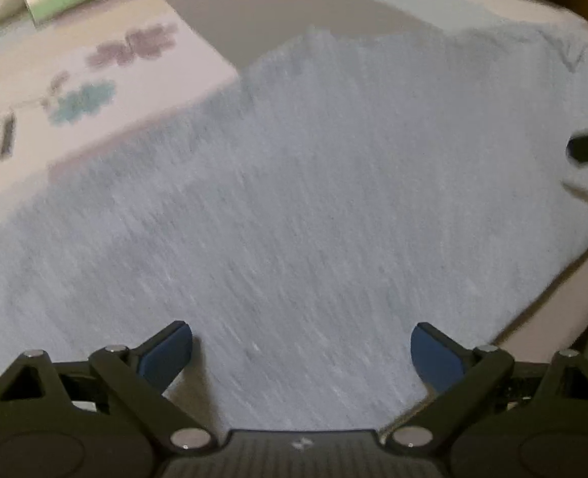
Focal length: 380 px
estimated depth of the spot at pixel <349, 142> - 22.9 centimetres
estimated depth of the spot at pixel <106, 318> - 16.2 centimetres
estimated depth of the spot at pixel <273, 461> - 5.2 centimetres
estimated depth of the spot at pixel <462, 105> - 25.6 centimetres
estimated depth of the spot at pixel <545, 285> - 16.3 centimetres
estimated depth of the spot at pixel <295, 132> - 23.5 centimetres
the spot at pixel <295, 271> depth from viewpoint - 17.7 centimetres
